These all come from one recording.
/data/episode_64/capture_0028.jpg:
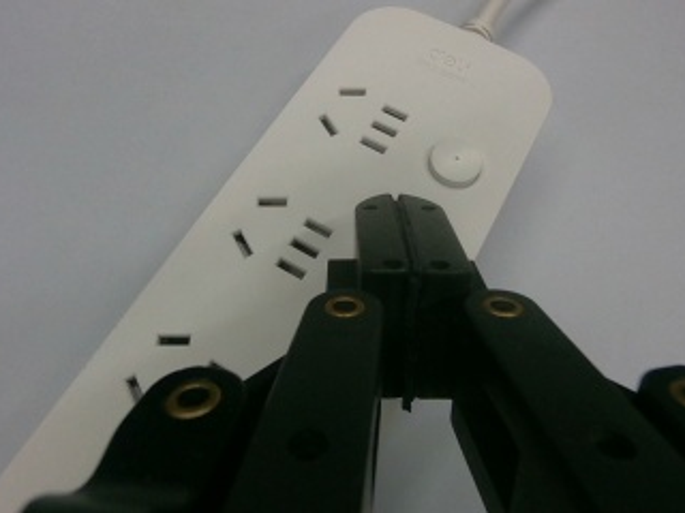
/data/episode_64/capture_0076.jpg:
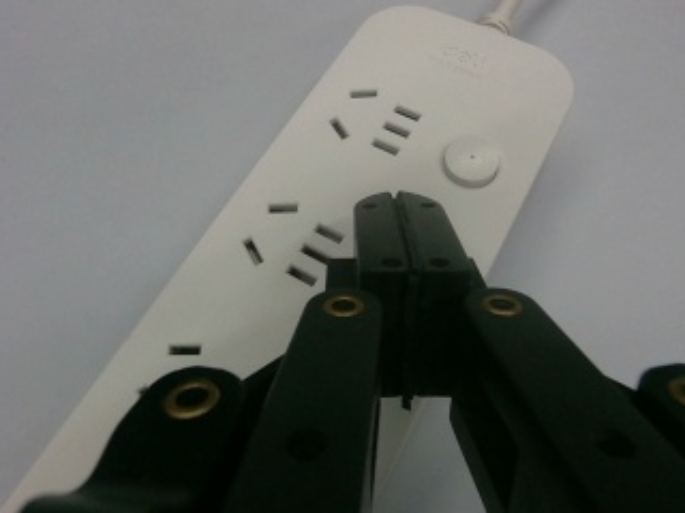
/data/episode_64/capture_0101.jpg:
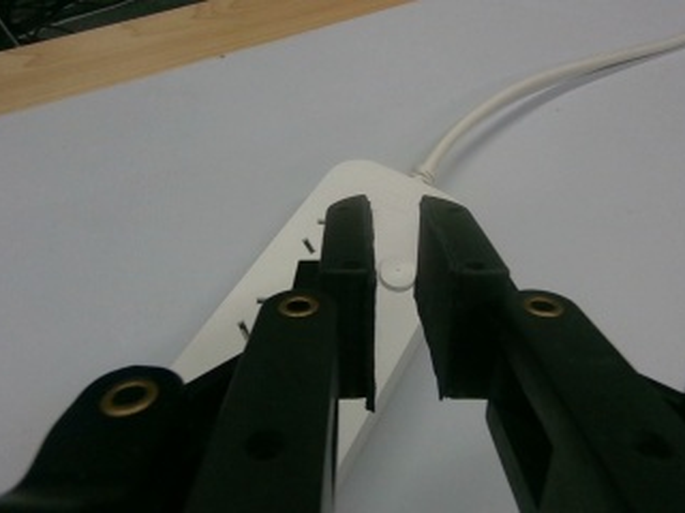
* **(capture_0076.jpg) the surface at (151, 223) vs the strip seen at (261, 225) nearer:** the strip seen at (261, 225)
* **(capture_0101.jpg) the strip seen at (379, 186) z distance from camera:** 20.1 cm
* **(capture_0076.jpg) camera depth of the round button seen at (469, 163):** 11.8 cm
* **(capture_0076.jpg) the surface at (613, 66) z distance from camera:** 16.9 cm
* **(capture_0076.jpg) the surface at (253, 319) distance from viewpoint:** 11.0 cm
